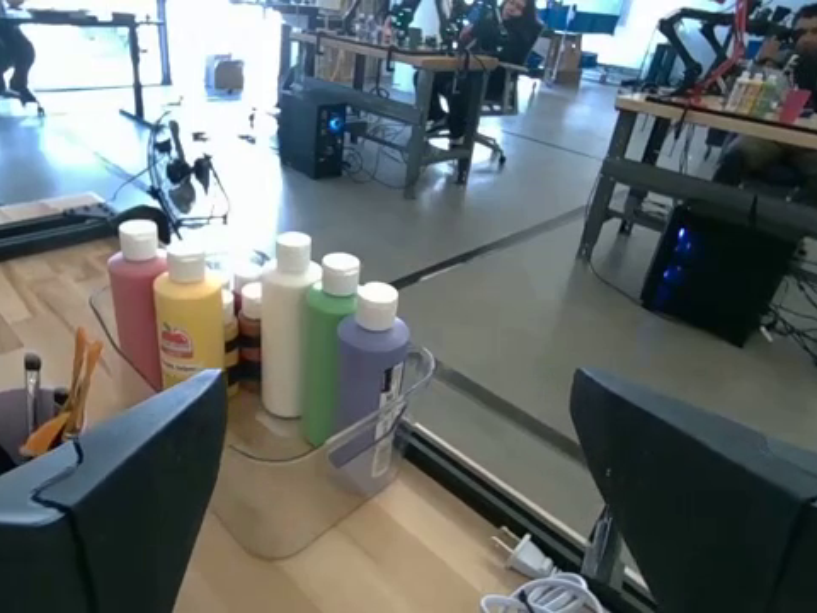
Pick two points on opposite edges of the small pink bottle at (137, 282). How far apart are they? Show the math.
Physical span ≈ 12.0 cm
Opposite edges: (137, 220), (137, 368)
Apparent span = 368 - 220 = 148 px
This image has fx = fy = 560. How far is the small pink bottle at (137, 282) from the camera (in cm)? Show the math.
Depth = focal length * physical span / apparent span = 560 * 12.0 / 148 = 45.4 cm
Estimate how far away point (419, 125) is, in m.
3.33
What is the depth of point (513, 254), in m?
2.94
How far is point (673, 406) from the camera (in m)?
0.09
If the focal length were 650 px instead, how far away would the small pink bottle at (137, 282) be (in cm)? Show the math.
Depth = focal length * physical span / apparent span = 650 * 12.0 / 148 = 52.7 cm
